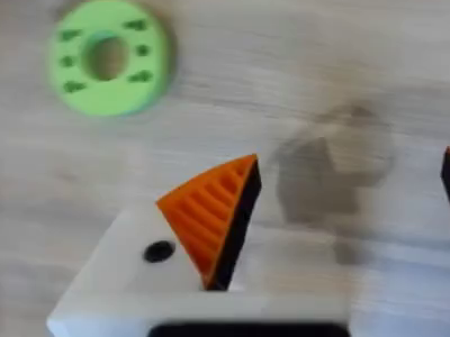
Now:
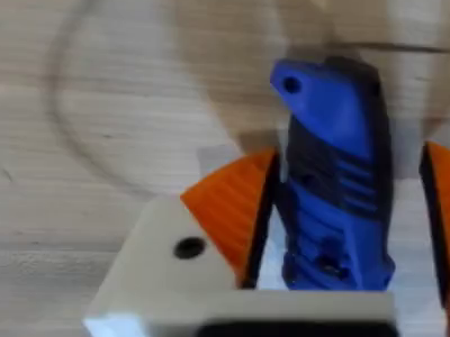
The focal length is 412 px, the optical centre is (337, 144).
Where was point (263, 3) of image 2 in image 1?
out of view
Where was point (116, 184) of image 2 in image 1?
[382, 189]
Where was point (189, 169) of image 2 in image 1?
[427, 182]
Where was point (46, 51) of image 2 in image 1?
[365, 107]
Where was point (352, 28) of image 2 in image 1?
out of view
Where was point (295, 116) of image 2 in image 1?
out of view
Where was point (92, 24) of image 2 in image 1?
[392, 94]
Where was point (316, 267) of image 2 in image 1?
out of view
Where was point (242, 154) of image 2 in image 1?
out of view
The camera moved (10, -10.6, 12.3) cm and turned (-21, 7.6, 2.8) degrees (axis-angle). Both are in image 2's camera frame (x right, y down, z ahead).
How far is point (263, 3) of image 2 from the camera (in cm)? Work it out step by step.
Match in image 1: out of view, so can't triangulate
Depth ≈ 17.8 cm
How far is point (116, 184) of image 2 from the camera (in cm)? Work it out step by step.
Match in image 1: (382, 189)
Lens distortion: small
Corrected for the turn = (382, 189) rotated by (21, -7.6, -2.8) degrees = (325, 34)
Parallax in x = 325 − 116 = 209 px
Pixels from centre = 325 − 337 = -12 px
Depth = (focal length × move right − pixels from centre × move ahead) / parallax = (412 × 10 − (-12) × 12.3) / 209 = (4120 − (-147.6)) / 209 = 4267.6 / 209 = 20.4 cm
